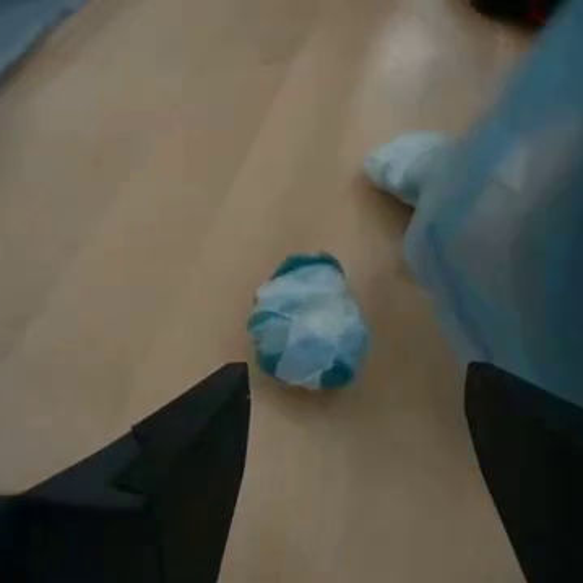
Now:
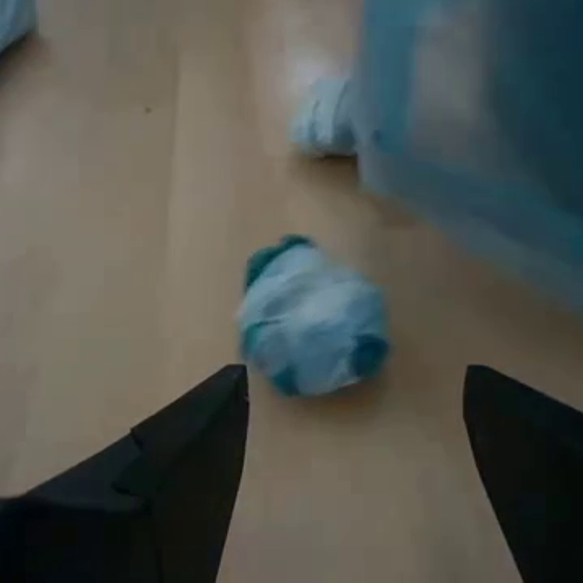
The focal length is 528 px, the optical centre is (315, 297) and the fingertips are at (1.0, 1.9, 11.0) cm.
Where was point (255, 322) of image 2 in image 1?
[268, 310]
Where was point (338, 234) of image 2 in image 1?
[363, 269]
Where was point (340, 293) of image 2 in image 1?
[341, 322]
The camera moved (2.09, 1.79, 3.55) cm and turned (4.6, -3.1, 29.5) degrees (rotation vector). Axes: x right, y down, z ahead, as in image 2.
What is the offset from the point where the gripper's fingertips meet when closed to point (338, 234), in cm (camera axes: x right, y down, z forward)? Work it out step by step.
Match in image 1: (363, 269)
Lens distortion: small
With the camera's turn undone = (363, 269) rotated by (-4.6, 3.1, -29.5) degrees = (381, 282)
Shift in y = 282 - 234 = 48 px
Pixels from centre = 282 - 297 = -15 px
Depth = (focal length × move down - pixels from centre × move ahead) / shift = (528 × 1.79 - (-15) × 3.55) / 48 = (945.12 - (-53.25)) / 48 = 998.37 / 48 = 20.8 cm
Right of the camera = (x - centre x) × depth / focal length = (338 - 315) × 20.8 / 528 = 0.9 cm
Down from the camera = (y - centre y) × depth / focal length = (234 - 297) × 20.8 / 528 = -2.5 cm
From the fingertips = (right, down, depth) - fingertips = (0.9, -2.5, 20.8) - (1.0, 1.9, 11.0) = (-0.1, -4.4, 9.8) cm
Between the fingers? no
